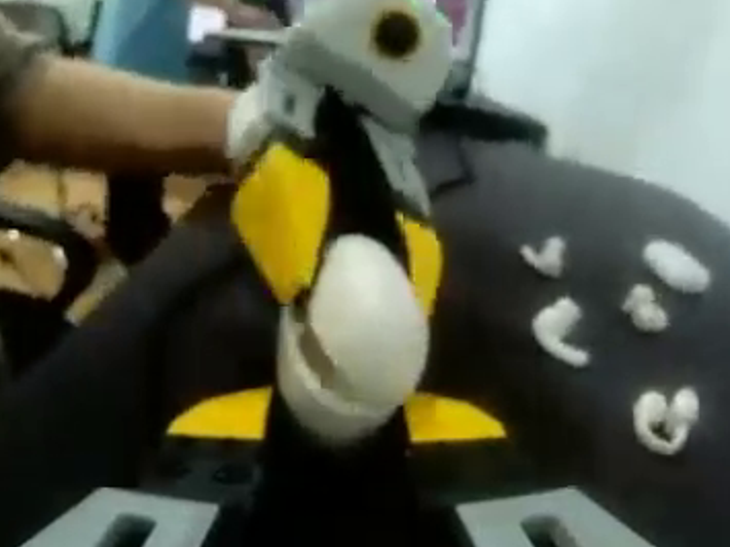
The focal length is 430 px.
Let me know the depth of the spot at pixel (299, 233). Use mm. Roughly is fine.
118
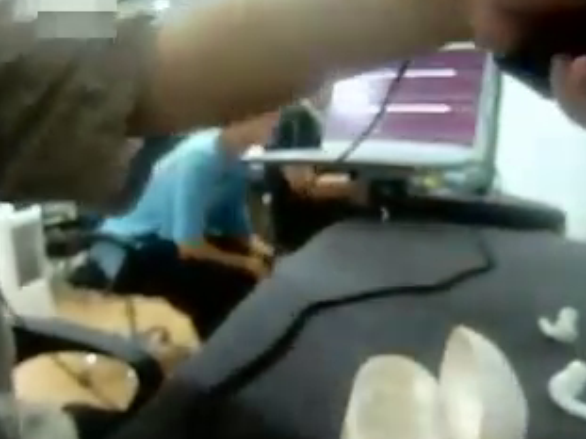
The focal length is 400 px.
Let me know the depth of the spot at pixel (424, 315). Use mm. Roughly is fine.
252
